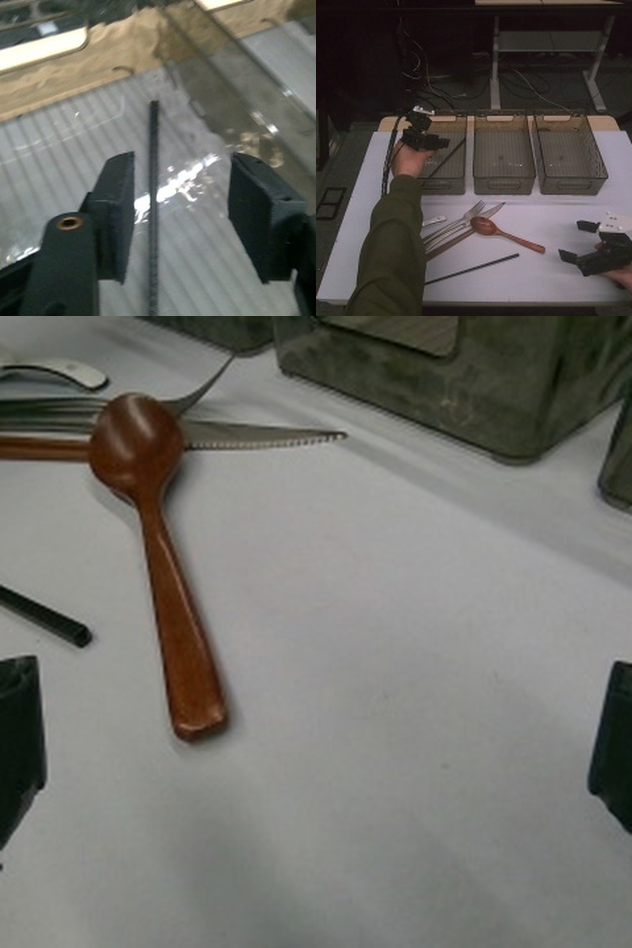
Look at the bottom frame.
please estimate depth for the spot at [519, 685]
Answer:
Measured from the camera, the spot at [519, 685] is 0.158 meters away.
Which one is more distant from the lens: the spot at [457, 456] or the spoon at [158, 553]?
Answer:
Between the spot at [457, 456] and the spoon at [158, 553], the object deeper in the scene is the spot at [457, 456].
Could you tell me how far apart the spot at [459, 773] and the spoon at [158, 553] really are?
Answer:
distance from the spot at [459, 773] to the spoon at [158, 553] is roughly 0.120 meters
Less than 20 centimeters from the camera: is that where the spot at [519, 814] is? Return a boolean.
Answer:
true
